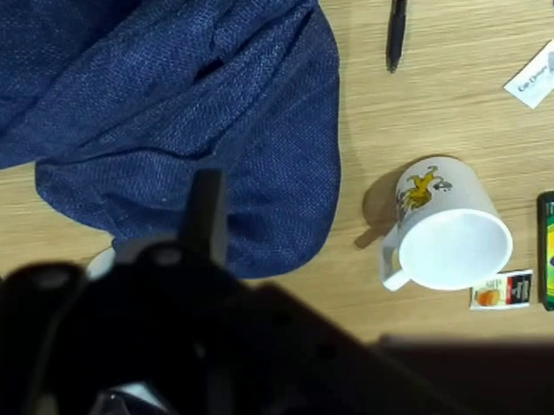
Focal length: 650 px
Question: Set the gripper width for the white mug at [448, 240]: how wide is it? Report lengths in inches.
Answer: approximately 3.5 in

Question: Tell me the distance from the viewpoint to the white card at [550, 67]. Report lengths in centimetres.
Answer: approximately 55.5 cm

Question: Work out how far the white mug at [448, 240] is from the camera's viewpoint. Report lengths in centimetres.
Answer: approximately 56.8 cm

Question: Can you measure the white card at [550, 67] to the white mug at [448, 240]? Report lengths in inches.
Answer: approximately 6.8 in

